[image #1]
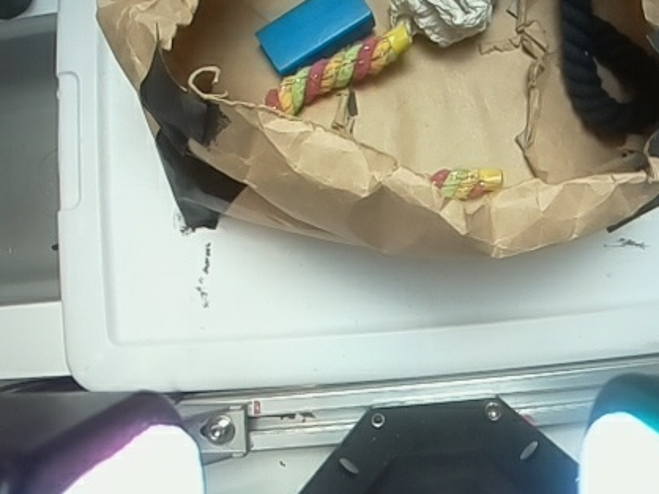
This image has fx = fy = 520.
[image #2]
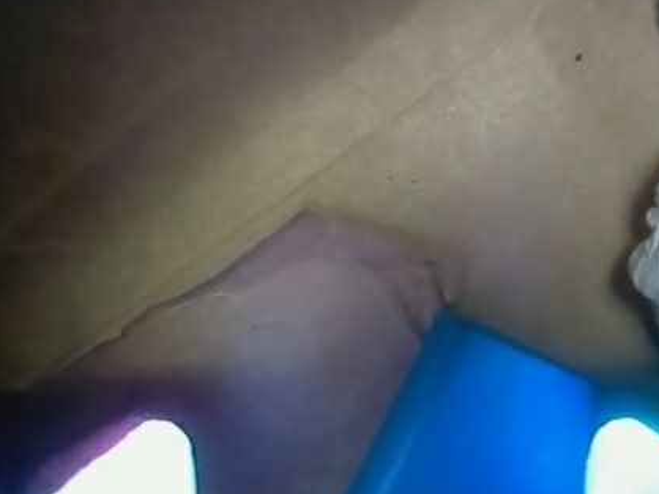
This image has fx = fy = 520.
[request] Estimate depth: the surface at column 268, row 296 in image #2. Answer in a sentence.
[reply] The depth is 14.4 cm.
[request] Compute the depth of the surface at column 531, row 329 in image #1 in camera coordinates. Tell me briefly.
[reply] 27.7 cm from the camera.
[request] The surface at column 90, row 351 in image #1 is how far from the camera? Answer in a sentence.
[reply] It's 30.3 cm away.
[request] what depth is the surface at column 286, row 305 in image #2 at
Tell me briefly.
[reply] Roughly 14.3 cm.
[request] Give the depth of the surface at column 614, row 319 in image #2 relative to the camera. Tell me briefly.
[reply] Roughly 13.8 cm.
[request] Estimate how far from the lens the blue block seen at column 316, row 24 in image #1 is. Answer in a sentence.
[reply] The camera is 28.2 cm from the blue block seen at column 316, row 24 in image #1.
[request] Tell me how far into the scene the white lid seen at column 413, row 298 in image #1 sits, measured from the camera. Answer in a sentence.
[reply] It's roughly 28.5 cm from the lens.
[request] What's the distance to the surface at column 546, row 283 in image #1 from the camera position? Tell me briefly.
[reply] Looks like 27.8 cm.
